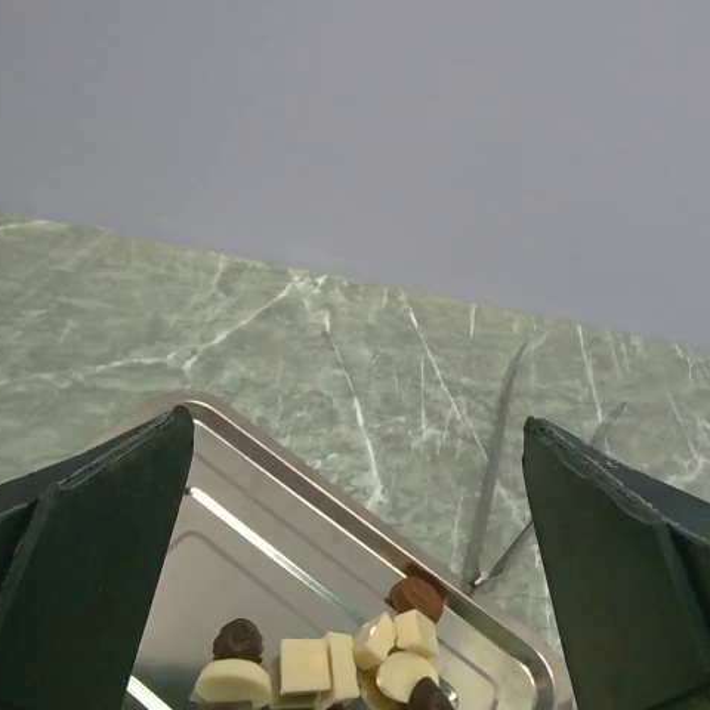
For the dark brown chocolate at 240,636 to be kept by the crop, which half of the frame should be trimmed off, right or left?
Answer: right
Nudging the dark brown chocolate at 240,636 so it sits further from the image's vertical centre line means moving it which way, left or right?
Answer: left
